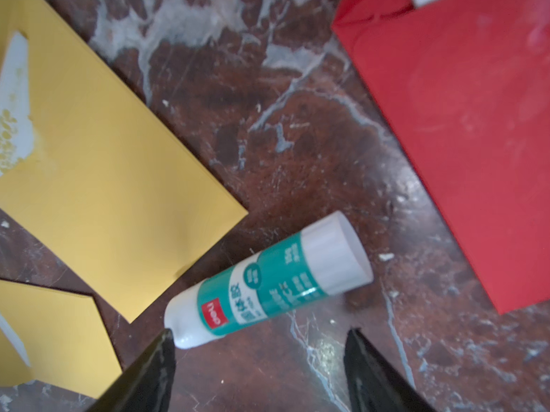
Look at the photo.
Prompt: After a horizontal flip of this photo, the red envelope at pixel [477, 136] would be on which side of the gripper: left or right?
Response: left

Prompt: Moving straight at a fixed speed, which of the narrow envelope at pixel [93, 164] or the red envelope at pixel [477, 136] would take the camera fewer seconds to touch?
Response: the red envelope

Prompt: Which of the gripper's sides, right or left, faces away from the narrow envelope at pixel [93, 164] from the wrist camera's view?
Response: right

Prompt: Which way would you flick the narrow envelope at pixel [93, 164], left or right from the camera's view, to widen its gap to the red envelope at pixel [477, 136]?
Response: left

